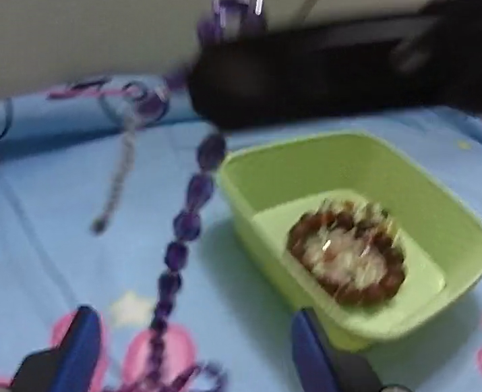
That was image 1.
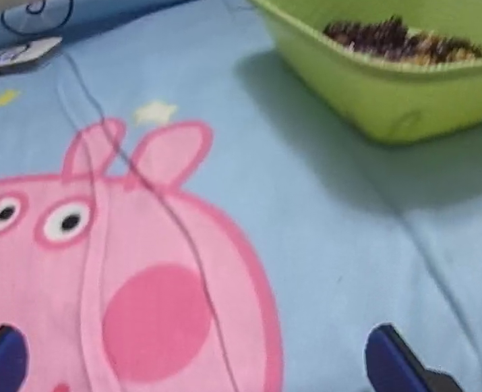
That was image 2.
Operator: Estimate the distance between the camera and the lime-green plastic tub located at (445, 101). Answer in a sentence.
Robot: The depth at the lime-green plastic tub located at (445, 101) is 17.3 cm.
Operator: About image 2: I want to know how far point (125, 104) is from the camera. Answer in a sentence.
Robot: Point (125, 104) sits 25.3 cm from the camera.
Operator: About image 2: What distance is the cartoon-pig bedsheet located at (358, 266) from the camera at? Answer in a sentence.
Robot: Measured from the camera, the cartoon-pig bedsheet located at (358, 266) is 15.1 cm away.
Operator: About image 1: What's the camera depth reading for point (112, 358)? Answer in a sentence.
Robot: Seen from the camera, point (112, 358) lies at a depth of 21.1 cm.
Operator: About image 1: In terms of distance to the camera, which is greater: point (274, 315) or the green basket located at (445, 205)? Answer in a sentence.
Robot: Of the two, point (274, 315) and the green basket located at (445, 205), the farther is the green basket located at (445, 205).
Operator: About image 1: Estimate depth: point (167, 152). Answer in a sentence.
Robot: Point (167, 152) appears at a camera distance of 36.9 cm.
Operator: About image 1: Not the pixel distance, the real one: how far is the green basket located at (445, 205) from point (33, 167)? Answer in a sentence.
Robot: Measured in 3D, the distance from the green basket located at (445, 205) to point (33, 167) is 34.6 cm.
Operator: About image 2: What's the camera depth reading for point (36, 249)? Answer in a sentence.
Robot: From the lens, point (36, 249) is about 17.1 cm away.
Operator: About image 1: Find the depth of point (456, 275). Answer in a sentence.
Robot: Point (456, 275) appears at a camera distance of 28.9 cm.
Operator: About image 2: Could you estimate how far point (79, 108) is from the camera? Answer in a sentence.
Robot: Looking through the camera, point (79, 108) is about 25.9 cm away.
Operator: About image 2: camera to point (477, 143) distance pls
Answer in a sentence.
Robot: The distance from the camera to point (477, 143) comes out to 19.8 cm.
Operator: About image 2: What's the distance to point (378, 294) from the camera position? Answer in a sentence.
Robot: The camera sees point (378, 294) at a depth of 14.1 cm.
